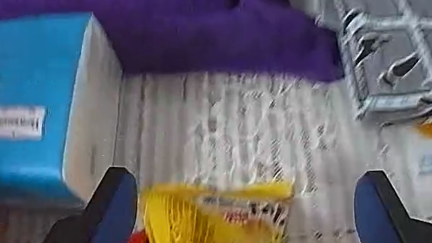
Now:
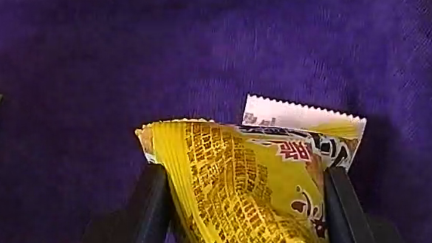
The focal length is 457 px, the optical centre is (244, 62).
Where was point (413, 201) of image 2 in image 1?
out of view
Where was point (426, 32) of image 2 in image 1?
out of view
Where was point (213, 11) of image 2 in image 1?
out of view
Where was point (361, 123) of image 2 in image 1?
out of view
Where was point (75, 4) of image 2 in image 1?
out of view
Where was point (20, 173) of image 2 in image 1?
out of view
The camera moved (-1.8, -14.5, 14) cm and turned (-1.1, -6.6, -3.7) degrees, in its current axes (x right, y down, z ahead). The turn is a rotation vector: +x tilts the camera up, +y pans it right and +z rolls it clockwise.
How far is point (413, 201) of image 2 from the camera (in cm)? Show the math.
Same point in image 1: out of view, so can't triangulate
Depth by eye: about 14.2 cm
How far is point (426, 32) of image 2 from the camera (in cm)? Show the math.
Same point in image 1: out of view, so can't triangulate
Depth by eye: about 18.2 cm
